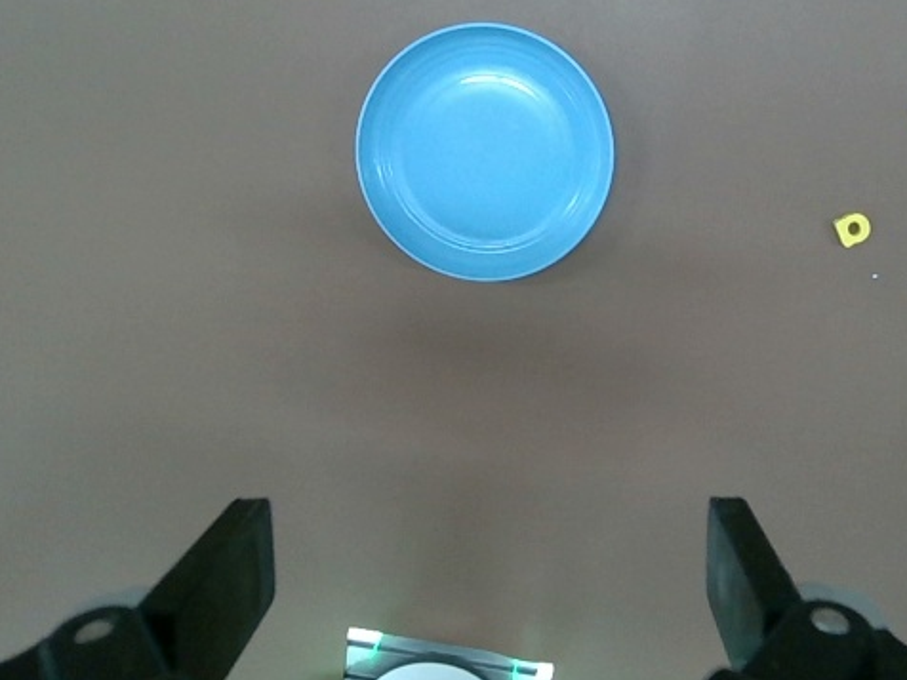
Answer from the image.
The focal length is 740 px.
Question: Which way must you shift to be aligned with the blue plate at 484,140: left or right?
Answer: left

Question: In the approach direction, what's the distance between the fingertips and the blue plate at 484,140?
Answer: 16.7 in

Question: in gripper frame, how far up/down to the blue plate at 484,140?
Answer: up by 3.9 in

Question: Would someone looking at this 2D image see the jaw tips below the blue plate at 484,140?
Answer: yes

